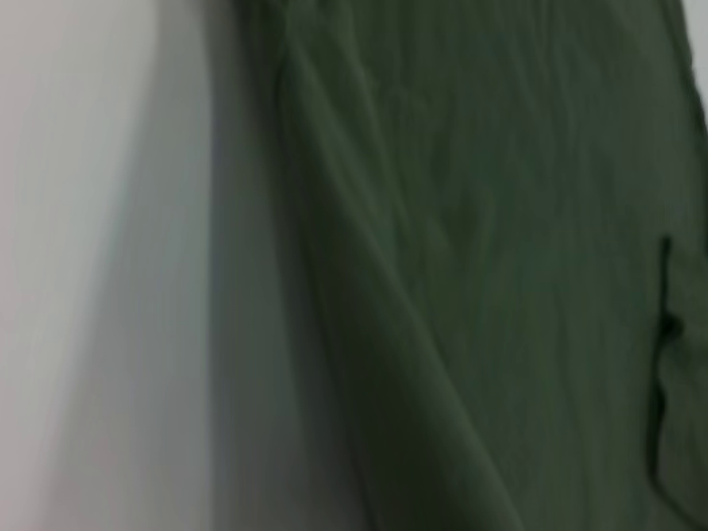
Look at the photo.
Q1. How far would I have to move to get from the spot at (419, 122) to the spot at (208, 127) in a straight line? I need it in inches. Number only.
A1. 4.4

Q2. What distance is the spot at (208, 127) from the camera at? I need it in inches. Number only.
A2. 9.0

Q3. Compute the norm of the vector from the spot at (441, 7) to the spot at (519, 62). I need it in inches. Number only.
A3. 2.6

Q4. Using depth, how far is the spot at (647, 72) from the spot at (265, 353)? I need it in inches. Number only.
A4. 16.8

